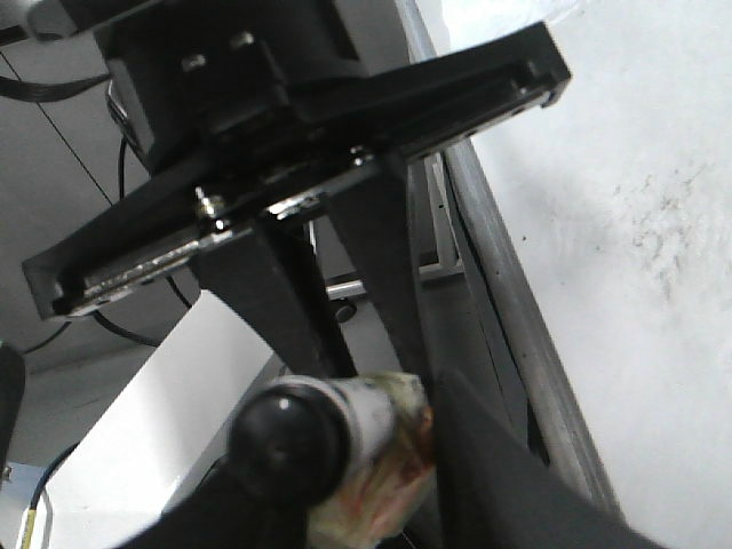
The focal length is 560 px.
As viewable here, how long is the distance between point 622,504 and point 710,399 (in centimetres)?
4.9

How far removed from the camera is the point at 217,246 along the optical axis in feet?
0.472

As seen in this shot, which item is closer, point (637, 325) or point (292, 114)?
point (292, 114)

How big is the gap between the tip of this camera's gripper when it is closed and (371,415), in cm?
3.3

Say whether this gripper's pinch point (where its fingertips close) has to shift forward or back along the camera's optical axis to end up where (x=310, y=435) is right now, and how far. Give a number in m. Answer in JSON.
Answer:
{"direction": "back", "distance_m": 0.048}

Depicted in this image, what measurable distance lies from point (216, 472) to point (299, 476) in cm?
1.7

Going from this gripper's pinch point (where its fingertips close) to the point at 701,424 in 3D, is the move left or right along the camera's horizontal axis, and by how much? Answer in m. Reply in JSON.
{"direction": "right", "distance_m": 0.110}

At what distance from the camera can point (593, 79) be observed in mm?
284

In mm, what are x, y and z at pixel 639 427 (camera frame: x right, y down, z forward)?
(99, 60, 207)

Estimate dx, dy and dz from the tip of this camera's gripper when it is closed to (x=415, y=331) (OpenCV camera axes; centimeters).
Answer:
(1.1, -1.4, 2.5)

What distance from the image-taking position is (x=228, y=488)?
7.4cm

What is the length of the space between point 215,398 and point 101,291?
30.4 cm

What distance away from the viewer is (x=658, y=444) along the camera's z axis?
0.654 feet

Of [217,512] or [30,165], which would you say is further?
[30,165]

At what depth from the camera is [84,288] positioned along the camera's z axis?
0.163 m

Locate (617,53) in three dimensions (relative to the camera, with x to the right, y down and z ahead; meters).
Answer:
(0.120, -0.102, 0.275)

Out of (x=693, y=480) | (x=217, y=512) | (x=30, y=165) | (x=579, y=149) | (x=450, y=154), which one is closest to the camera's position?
(x=217, y=512)

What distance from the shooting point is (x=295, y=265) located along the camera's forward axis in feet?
0.491

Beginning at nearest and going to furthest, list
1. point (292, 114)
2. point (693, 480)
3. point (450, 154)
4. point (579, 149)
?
point (292, 114), point (693, 480), point (579, 149), point (450, 154)

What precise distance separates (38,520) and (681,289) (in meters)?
0.494

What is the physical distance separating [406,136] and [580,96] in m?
0.179

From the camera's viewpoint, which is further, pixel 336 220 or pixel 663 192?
pixel 663 192

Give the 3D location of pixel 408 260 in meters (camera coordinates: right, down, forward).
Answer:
(0.010, -0.001, 0.141)

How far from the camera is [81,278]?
0.162 m

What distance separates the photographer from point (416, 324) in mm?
142

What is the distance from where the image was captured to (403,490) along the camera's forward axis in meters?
0.100

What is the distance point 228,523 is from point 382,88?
10.4 cm
